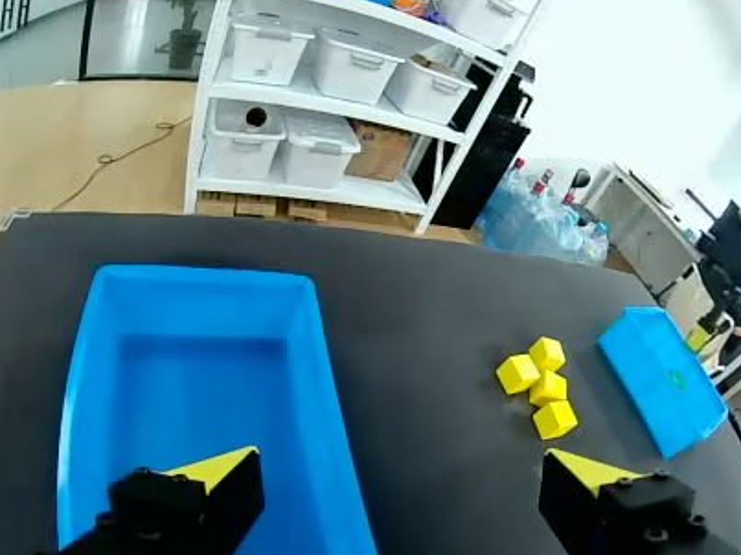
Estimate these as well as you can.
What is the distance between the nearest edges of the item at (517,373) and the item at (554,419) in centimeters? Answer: 3cm
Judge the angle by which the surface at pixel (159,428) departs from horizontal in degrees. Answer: 0 deg
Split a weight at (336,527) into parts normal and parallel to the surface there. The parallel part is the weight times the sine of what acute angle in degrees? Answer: 88 deg
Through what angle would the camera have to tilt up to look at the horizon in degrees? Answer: 39 deg
